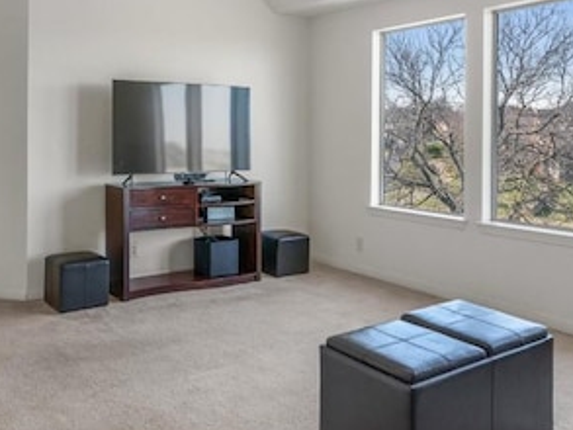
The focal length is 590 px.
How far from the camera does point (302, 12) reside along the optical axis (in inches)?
223

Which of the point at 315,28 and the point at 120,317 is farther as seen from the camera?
the point at 315,28

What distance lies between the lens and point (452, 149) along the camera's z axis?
5.01 m

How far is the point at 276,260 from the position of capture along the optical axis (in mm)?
5380

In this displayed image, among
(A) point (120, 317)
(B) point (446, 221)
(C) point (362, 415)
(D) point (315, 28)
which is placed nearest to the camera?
(C) point (362, 415)

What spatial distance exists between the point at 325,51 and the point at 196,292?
8.77 feet

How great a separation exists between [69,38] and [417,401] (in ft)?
11.9

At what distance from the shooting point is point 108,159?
15.4 feet

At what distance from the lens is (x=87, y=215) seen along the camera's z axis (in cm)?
464

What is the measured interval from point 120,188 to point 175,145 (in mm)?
601

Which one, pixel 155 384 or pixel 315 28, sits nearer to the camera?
pixel 155 384

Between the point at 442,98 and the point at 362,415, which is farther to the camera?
the point at 442,98

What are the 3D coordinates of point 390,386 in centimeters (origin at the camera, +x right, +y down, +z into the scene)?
(36, 60, 229)

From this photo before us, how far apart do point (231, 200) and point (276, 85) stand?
136 centimetres

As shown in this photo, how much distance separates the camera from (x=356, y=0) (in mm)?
5192

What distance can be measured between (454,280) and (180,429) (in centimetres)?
285

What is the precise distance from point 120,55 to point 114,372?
8.53 feet

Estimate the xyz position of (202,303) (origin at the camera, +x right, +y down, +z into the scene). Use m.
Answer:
(-0.65, 0.66, 4.57)

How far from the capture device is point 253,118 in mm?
5590

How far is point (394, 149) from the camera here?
5.48 meters

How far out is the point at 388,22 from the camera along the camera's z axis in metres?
5.17

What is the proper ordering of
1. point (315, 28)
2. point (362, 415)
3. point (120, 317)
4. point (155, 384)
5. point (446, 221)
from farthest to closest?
point (315, 28)
point (446, 221)
point (120, 317)
point (155, 384)
point (362, 415)

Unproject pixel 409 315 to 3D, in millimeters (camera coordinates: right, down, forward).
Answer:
(546, 442, 2871)
